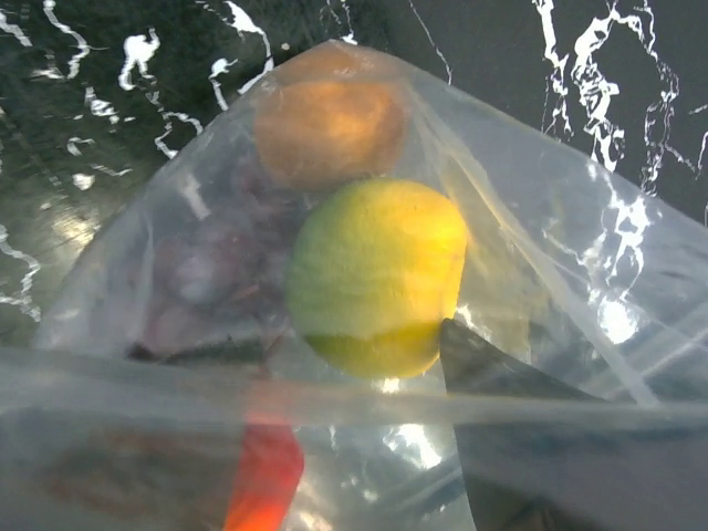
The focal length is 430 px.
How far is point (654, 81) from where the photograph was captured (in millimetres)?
244

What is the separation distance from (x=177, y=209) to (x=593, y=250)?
0.26m

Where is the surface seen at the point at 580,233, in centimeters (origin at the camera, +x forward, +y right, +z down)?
(28.3, 14.8, -2.4)

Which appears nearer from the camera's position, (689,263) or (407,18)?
(407,18)

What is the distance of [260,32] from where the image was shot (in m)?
0.17

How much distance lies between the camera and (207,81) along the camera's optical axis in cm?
17.4

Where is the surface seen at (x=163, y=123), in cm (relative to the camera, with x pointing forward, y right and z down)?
(17.5, -7.8, -6.0)

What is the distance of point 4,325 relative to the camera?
18.2cm

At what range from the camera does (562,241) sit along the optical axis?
0.28 meters

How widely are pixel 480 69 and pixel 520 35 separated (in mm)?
26

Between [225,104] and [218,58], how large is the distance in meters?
0.02

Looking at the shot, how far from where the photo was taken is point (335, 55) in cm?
18.8

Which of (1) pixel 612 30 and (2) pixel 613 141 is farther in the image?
(2) pixel 613 141

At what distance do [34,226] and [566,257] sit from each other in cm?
29.3

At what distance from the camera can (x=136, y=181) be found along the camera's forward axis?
17.9cm

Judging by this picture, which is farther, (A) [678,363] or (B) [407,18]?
(A) [678,363]

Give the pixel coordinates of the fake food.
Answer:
(376, 278)

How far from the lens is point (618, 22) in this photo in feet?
0.74
